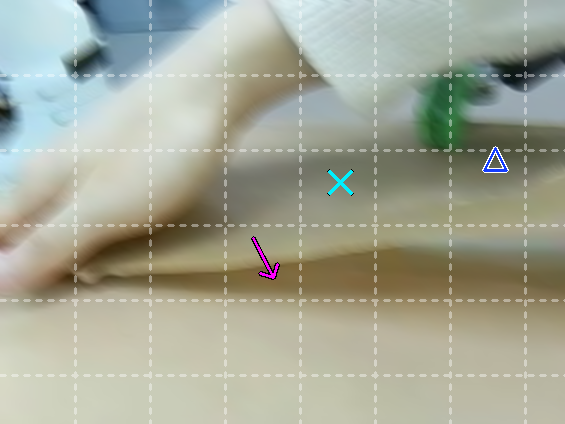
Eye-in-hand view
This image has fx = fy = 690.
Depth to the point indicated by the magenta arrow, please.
approximately 241 mm
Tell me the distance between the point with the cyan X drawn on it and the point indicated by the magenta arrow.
approximately 61 mm
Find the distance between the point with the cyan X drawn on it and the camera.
approximately 283 mm
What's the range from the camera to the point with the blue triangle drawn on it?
approximately 284 mm
